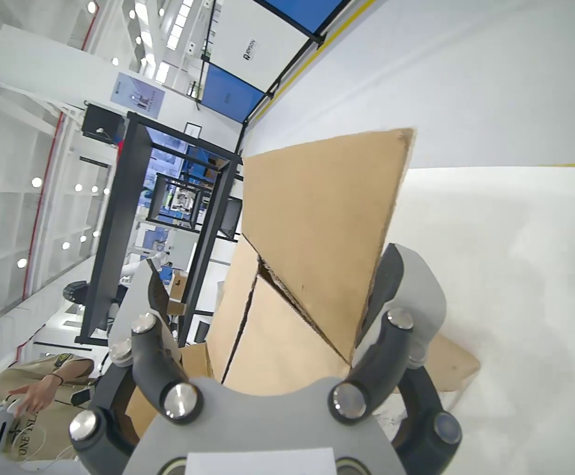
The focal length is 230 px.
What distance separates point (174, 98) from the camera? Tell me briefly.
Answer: The z-distance from the camera to point (174, 98) is 3371 mm.
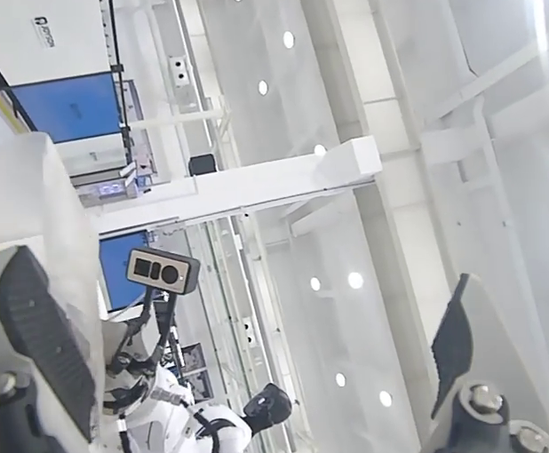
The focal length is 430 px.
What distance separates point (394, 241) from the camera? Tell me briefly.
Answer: The z-distance from the camera to point (394, 241) is 8157 mm.
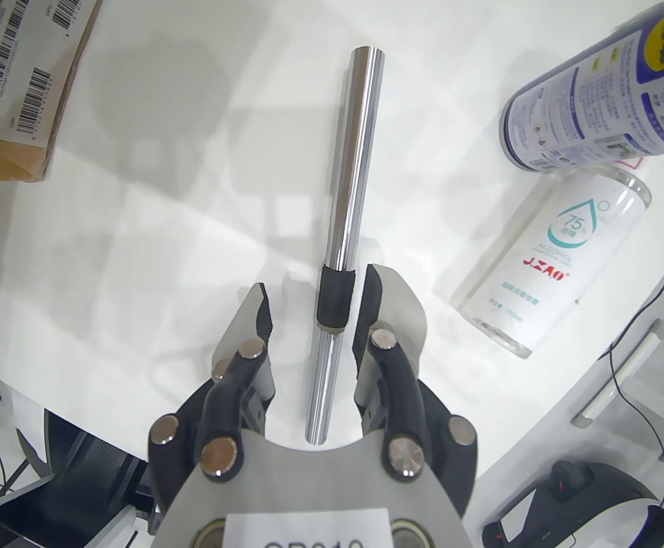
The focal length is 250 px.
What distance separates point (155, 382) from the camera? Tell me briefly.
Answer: The z-distance from the camera to point (155, 382) is 179 mm.
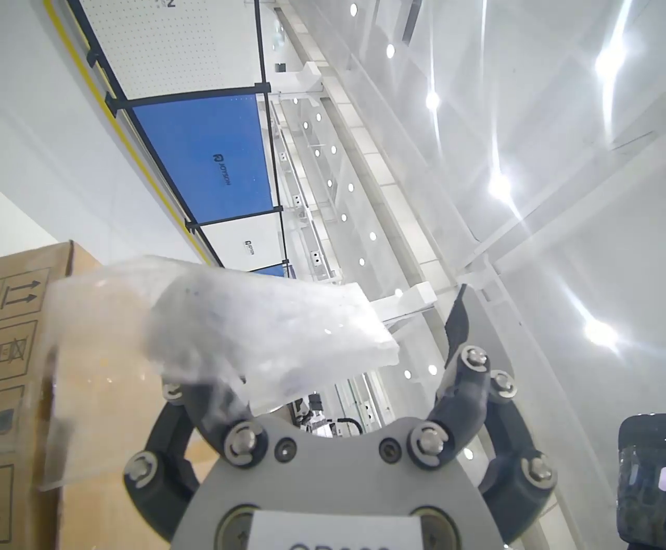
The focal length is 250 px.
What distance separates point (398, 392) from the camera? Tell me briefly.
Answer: The z-distance from the camera to point (398, 392) is 9201 mm.
